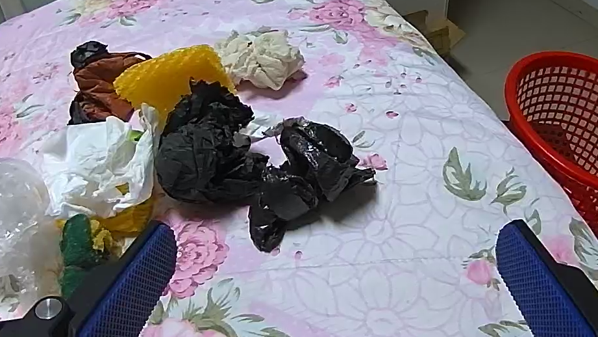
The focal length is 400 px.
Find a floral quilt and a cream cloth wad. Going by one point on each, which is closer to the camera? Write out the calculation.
Floral quilt: pixel (334, 269), depth ≈ 21.1 cm
Cream cloth wad: pixel (261, 58), depth ≈ 31.9 cm
Compare the depths: 21.1 < 31.9
Closer: floral quilt
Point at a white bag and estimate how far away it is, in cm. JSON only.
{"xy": [99, 163], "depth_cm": 21.8}
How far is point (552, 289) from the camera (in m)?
0.076
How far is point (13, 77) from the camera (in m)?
0.377
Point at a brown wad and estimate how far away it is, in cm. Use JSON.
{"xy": [99, 80], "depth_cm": 30.5}
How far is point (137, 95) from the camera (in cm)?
25.3
